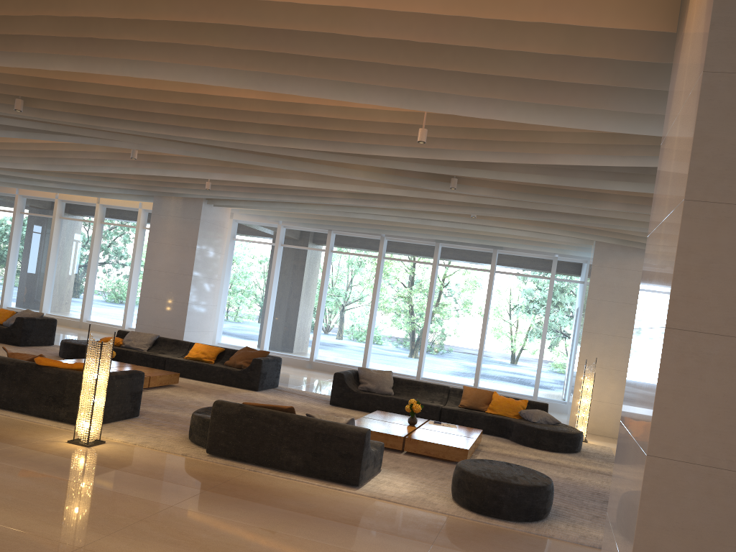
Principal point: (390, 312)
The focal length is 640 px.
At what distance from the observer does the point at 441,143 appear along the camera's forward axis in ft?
22.8

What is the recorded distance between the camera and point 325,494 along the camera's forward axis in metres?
5.85

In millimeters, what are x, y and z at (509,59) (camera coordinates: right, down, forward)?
(917, -1940, 4877)

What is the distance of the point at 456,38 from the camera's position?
4654 mm

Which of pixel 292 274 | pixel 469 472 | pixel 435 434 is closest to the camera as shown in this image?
pixel 469 472

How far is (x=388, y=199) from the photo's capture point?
10.8 m

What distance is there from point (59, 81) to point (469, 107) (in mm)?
5056

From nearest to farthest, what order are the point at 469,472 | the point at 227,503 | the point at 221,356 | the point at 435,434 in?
the point at 227,503
the point at 469,472
the point at 435,434
the point at 221,356

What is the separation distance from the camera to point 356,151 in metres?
7.39

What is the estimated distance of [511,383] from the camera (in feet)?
48.9

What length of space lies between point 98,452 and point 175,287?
27.8ft

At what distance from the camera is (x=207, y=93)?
7.05 meters

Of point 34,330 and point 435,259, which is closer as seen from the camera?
point 34,330

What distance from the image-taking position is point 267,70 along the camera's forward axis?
532cm

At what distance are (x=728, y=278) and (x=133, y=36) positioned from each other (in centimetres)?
483

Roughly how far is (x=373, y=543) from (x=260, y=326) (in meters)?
12.3

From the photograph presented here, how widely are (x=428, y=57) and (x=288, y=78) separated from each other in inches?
52.5

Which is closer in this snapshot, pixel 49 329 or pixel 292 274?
pixel 49 329

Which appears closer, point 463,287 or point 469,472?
point 469,472

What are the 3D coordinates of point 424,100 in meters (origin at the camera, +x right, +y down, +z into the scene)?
(0.30, -1.83, 5.48)

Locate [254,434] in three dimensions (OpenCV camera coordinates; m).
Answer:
(-1.36, 1.22, 6.38)

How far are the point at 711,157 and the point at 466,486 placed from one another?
3.83 metres

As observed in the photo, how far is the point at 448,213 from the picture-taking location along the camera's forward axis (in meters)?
11.5
